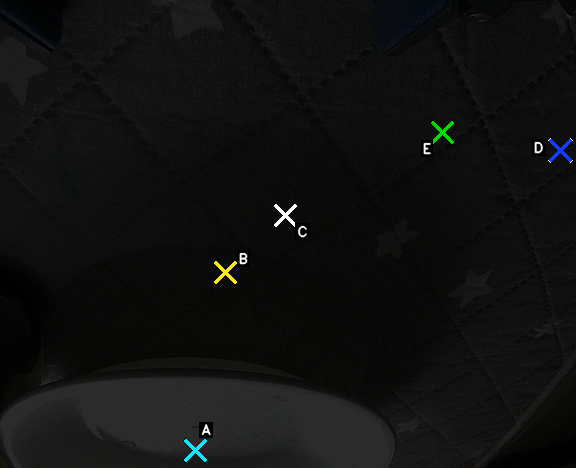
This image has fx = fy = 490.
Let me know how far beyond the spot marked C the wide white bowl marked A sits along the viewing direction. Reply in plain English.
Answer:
About 4.2 in further away.
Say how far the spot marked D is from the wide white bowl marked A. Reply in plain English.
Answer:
Straight line: 10.8 in.
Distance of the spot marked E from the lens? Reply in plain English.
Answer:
That's 7.0 in.
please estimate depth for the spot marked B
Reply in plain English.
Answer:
8.1 in, roughly.
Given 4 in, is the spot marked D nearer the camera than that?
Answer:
no
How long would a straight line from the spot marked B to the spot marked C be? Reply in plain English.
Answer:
Somewhere around 1.5 in.
